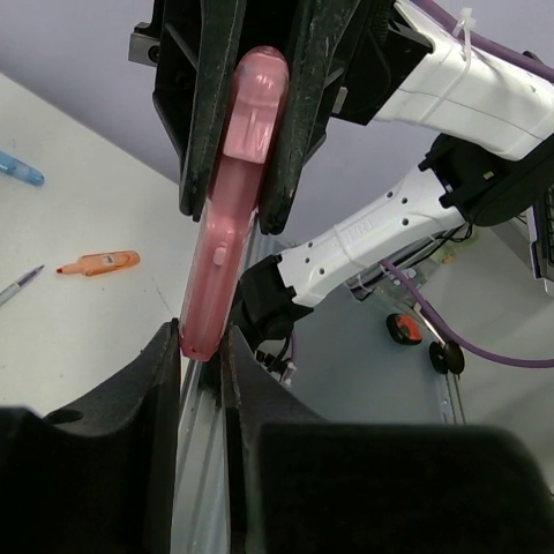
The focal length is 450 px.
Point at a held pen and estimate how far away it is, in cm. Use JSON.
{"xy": [224, 230], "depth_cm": 10.8}
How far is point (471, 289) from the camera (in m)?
1.000
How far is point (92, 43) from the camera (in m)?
0.668
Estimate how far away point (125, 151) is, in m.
0.740
